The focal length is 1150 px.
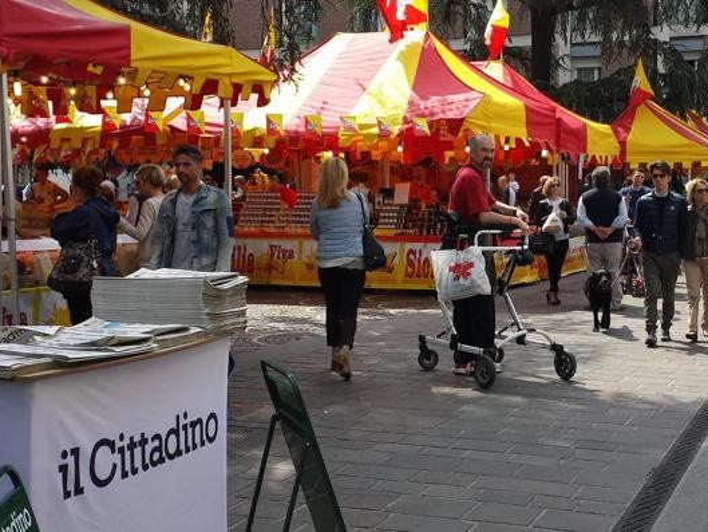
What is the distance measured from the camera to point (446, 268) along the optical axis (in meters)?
8.43

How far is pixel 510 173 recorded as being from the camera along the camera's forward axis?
70.8ft

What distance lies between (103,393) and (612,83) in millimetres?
23205

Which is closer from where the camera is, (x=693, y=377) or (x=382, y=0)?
(x=693, y=377)

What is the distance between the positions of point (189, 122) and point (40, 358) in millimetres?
12840

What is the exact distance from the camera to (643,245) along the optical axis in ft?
35.3

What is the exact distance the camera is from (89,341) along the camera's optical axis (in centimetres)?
330

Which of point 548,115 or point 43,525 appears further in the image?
point 548,115

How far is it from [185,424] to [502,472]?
267 centimetres

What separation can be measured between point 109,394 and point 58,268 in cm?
504

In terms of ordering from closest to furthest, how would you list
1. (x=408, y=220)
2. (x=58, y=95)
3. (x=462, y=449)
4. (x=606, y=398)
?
1. (x=462, y=449)
2. (x=606, y=398)
3. (x=58, y=95)
4. (x=408, y=220)

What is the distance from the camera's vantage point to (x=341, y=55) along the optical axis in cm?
1708

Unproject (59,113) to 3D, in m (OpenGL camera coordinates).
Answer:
(-3.38, 1.76, -13.69)

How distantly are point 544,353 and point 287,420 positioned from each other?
6671 millimetres

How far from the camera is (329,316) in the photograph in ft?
28.2

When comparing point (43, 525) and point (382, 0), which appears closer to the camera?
point (43, 525)

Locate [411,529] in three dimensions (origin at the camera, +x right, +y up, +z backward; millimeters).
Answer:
(246, -1124, -4909)

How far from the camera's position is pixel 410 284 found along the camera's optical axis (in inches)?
611

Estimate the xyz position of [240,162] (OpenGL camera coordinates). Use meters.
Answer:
(-1.76, 1.61, -18.24)

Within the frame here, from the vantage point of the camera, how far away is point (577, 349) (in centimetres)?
1041

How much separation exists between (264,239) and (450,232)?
7952 millimetres

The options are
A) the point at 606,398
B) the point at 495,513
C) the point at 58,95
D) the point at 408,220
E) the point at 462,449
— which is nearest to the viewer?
the point at 495,513

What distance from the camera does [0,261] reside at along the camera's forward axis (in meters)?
8.23
